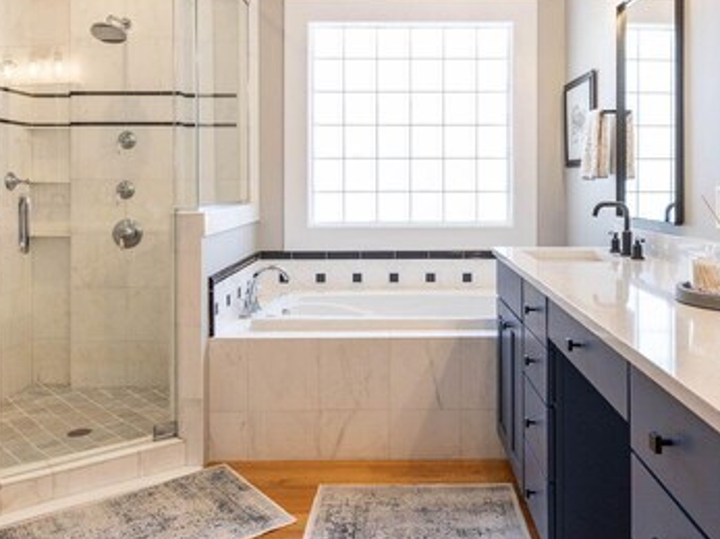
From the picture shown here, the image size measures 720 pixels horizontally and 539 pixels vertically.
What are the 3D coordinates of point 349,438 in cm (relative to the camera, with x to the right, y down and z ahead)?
(-3, 67, 285)

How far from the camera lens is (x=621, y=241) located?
2.44m

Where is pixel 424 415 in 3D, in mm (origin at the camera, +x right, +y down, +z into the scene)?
(276, 587, 2827)

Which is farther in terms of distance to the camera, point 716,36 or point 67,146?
point 67,146

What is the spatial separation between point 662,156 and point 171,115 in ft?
6.86

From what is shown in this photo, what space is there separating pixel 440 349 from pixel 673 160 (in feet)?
3.93

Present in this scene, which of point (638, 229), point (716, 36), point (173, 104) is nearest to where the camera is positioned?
point (716, 36)

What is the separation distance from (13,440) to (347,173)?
6.41ft

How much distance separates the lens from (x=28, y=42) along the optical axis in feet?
10.0

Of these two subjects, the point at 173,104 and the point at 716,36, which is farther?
the point at 173,104

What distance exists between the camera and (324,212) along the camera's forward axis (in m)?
3.71

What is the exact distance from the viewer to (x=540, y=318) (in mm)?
1975

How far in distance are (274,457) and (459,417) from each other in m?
0.77

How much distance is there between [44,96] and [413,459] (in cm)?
229

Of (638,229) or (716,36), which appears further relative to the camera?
(638,229)

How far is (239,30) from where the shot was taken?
3477mm

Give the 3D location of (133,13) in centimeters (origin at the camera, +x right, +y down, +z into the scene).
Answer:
(-105, -121, 307)

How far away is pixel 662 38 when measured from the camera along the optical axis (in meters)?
2.11

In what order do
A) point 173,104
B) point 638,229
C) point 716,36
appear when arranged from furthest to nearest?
point 173,104, point 638,229, point 716,36

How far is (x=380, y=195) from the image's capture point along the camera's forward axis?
3720 millimetres

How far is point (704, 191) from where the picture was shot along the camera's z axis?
1.92 metres

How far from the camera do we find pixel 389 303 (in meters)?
3.53

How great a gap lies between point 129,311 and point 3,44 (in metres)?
1.28
